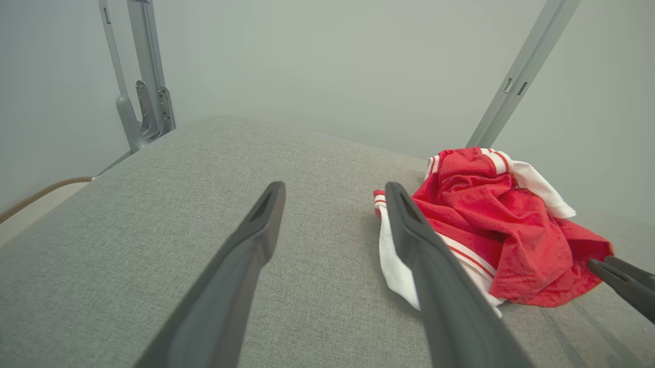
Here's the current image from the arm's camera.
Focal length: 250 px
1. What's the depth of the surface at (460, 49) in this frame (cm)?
About 56.0 centimeters.
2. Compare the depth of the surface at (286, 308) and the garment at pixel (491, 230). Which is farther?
My answer is the garment at pixel (491, 230).
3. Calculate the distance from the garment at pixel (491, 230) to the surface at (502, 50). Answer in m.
Around 0.512 meters.
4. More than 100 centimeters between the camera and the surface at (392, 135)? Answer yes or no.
no
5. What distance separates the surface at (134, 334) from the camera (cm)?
Approximately 16.6 centimeters.
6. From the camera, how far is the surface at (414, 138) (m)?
The camera is 0.699 meters from the surface at (414, 138).
